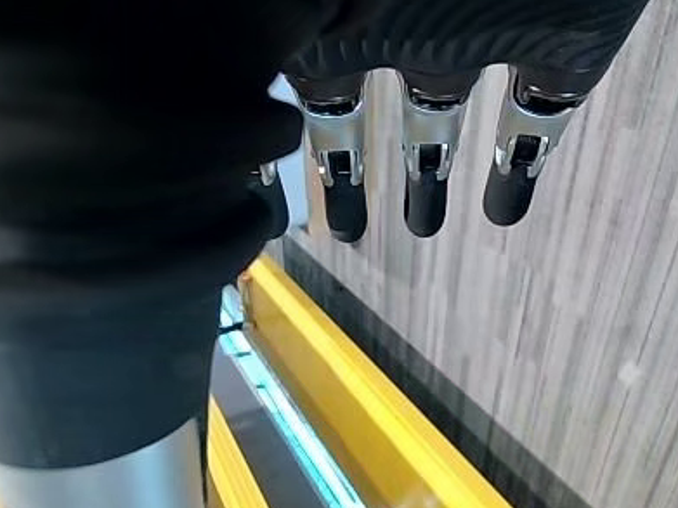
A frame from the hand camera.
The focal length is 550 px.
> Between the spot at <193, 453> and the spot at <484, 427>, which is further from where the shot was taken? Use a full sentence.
Between the spot at <484, 427> and the spot at <193, 453>, the object deeper in the scene is the spot at <484, 427>.
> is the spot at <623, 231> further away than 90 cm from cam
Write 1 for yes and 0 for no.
0
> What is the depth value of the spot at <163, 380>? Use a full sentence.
The estimated depth of the spot at <163, 380> from the camera is 6.4 cm.
